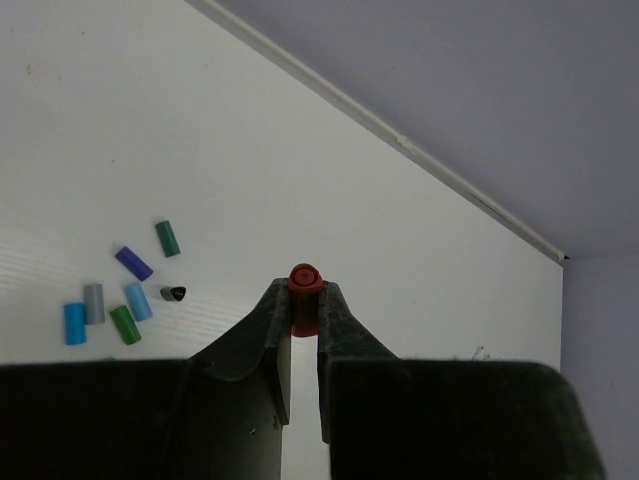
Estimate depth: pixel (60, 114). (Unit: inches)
12 in

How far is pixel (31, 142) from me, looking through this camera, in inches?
11 in

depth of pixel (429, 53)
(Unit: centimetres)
40 cm

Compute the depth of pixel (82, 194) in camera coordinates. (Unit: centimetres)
30 cm

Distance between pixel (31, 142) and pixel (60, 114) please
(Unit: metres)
0.03 m

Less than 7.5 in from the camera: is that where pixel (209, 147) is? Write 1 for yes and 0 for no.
0

